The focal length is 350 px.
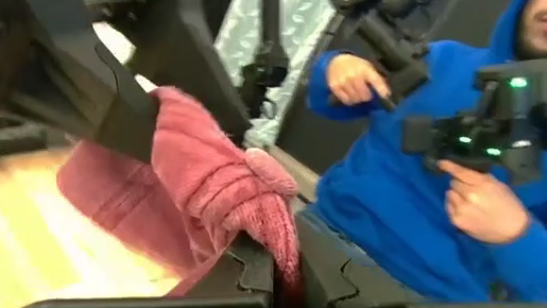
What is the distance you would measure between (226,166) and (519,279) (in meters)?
0.636

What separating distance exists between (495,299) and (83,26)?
0.838m

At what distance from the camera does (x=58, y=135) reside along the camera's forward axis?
1.546ft

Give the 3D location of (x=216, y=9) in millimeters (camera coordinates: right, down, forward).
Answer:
(-95, -235, 568)

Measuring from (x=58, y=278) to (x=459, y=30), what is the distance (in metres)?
2.048

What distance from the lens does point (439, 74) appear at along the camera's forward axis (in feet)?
2.308

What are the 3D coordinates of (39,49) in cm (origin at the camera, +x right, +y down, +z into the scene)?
(-8.0, -3.6, 11.4)

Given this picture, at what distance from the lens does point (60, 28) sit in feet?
0.342

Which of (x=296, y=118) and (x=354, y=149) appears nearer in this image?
(x=354, y=149)

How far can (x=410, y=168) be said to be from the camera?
0.691 m

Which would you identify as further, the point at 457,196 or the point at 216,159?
the point at 457,196

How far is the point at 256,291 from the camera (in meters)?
0.059

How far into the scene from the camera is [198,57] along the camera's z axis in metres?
0.156

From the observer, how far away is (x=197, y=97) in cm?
16.3

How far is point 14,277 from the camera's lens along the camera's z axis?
0.305m

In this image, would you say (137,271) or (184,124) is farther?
(137,271)

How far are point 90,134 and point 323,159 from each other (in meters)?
2.522
